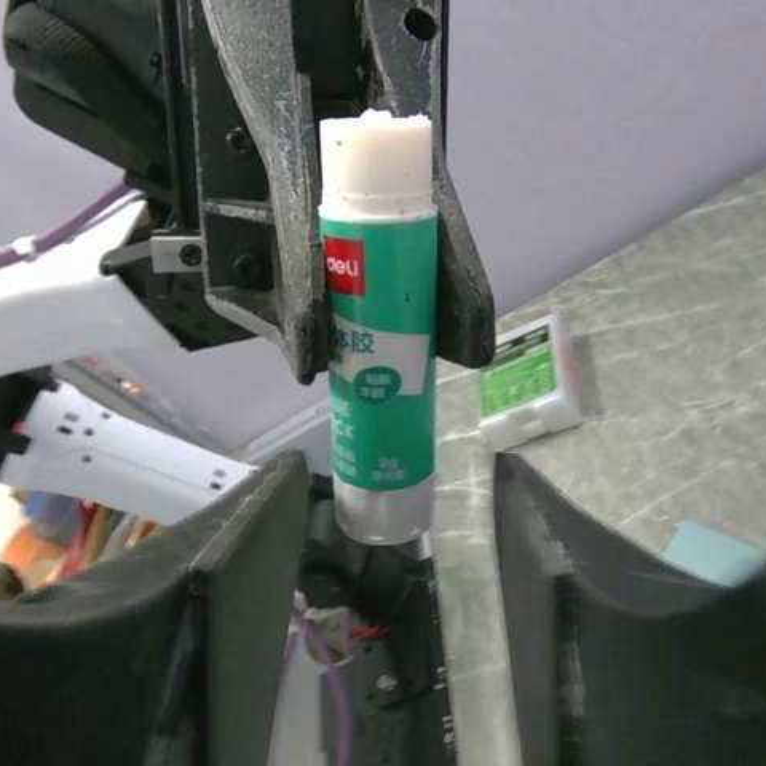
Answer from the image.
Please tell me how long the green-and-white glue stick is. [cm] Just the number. 7.3
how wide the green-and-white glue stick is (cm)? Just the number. 1.6
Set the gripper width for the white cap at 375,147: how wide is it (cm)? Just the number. 1.7
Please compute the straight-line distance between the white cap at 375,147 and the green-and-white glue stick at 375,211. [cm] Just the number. 1.0
